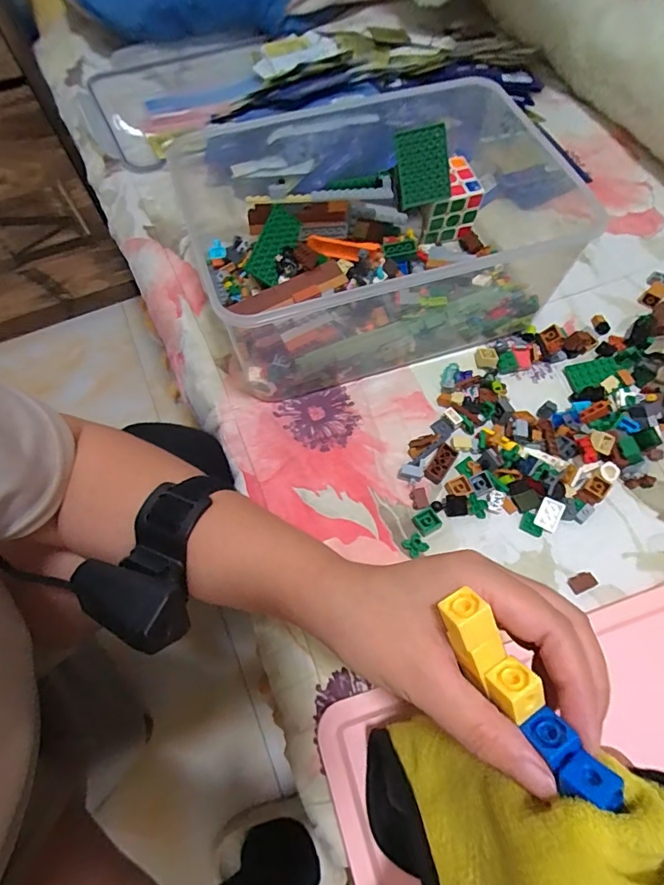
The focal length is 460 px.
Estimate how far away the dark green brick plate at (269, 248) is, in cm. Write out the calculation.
Opposite edges: (291, 212), (256, 281)
True size ≈ 7.5 cm
Size in the image = √((291 − 256)² + (281 − 212)²) = 77 px
Depth = focal length × true size ÷ size in the image = 460 × 7.5 ÷ 77 = 44.8 cm
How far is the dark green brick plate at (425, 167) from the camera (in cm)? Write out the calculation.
Opposite edges: (417, 128), (425, 206)
True size ≈ 7.6 cm
Size in the image = √((425 − 417)² + (206 − 128)²) = 78 px
Depth = focal length × true size ÷ size in the image = 460 × 7.6 ÷ 78 = 44.8 cm
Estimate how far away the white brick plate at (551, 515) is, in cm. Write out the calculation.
Opposite edges: (556, 500), (543, 530)
True size ≈ 2.6 cm
Size in the image = √((556 − 543)² + (530 − 500)²) = 33 px
Depth = focal length × true size ÷ size in the image = 460 × 2.6 ÷ 33 = 36.2 cm
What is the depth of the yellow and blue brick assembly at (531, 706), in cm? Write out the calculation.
Opposite edges: (449, 594), (616, 813)
True size ≈ 10.9 cm
Size in the image = √((616 − 449)² + (813 − 594)²) = 275 px
Depth = focal length × true size ÷ size in the image = 460 × 10.9 ÷ 275 = 18.2 cm
